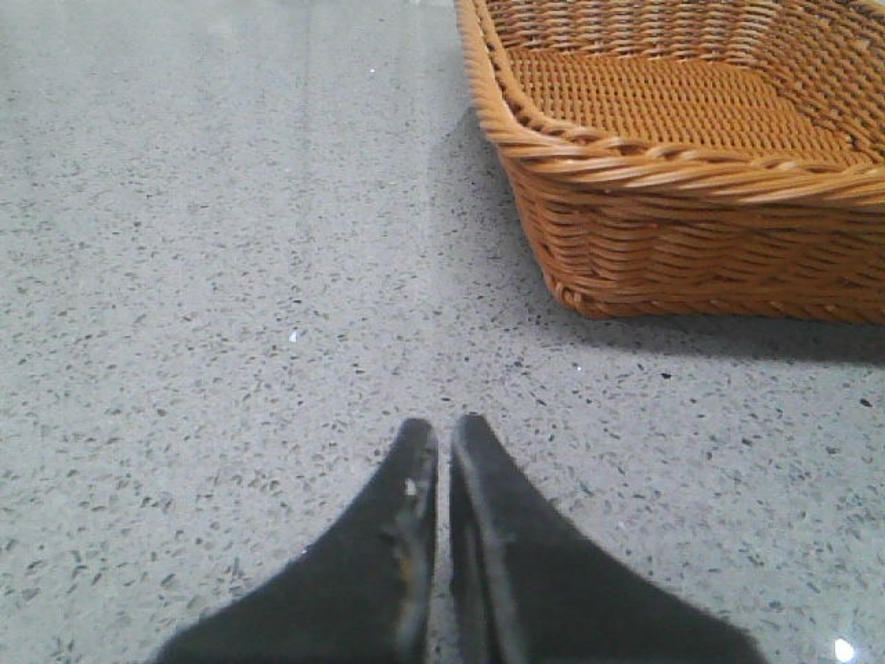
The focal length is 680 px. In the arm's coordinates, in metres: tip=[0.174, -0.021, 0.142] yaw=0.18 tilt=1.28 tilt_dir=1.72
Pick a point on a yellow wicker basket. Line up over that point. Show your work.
Yellow wicker basket: at (689, 204)
Going straight down, the gripper lands at: (418, 609)
Error right in the picture ≈ 0.060 m
Error up in the picture ≈ 0.080 m
Picture right, in the arm's axes = (cos(yaw), sin(yaw)) = (cos(0.18), sin(0.18)) = (0.984, 0.179)
Picture up, in the arm's axes = (-sin(yaw), cos(yaw)) = (-0.179, 0.984)
Move = error right × picture right + error up × picture up = 0.060 × (0.984, 0.179) + 0.080 × (-0.179, 0.984) = (0.045, 0.089) m
New position = tip + move = (0.174, -0.021) + (0.045, 0.089) = (0.219, 0.068) m
Length of the move = √(0.045² + 0.089²) = 0.100 m
Lined up before the move (within 0.02 m)? 0.100 ≥ 0.02, so no
